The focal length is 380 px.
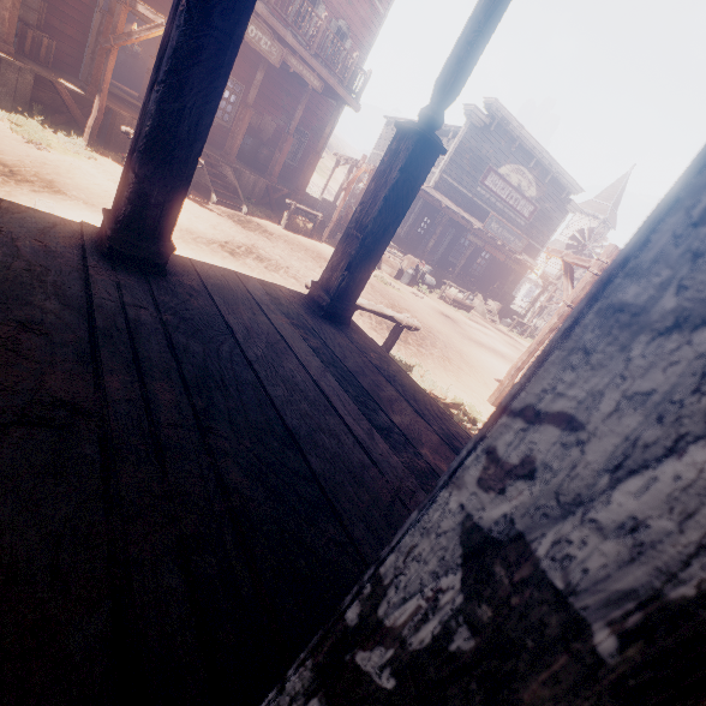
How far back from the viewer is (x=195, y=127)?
2.10 metres

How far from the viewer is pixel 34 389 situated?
3.94ft

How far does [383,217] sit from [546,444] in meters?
3.02

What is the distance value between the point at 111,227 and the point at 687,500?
2.60m

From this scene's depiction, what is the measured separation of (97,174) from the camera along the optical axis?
7207 millimetres

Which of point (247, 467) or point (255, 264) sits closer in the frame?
point (247, 467)

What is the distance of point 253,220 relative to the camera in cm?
1138

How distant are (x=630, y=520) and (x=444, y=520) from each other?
16 centimetres

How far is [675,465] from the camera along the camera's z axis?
265mm

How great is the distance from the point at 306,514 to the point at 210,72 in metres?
2.21

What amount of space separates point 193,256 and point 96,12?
9.15 m

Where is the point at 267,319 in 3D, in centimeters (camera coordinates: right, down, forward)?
(-59, -23, 264)

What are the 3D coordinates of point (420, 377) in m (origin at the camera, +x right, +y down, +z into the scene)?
(1.15, 0.42, 6.58)

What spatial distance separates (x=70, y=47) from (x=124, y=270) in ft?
40.5

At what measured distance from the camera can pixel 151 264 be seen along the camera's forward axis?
237 cm

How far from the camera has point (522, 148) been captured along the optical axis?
2027 centimetres

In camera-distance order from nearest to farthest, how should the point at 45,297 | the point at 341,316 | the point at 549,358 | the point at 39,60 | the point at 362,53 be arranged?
the point at 549,358
the point at 45,297
the point at 341,316
the point at 39,60
the point at 362,53

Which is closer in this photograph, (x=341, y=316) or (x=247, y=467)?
(x=247, y=467)

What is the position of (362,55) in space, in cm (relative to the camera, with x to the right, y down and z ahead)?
(38, -1314, 1688)

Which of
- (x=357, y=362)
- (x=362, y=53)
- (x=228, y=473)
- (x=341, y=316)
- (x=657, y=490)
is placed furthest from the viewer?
(x=362, y=53)

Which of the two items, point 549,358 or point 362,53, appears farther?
point 362,53

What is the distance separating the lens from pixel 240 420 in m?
1.61

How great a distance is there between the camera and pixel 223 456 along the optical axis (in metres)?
1.38
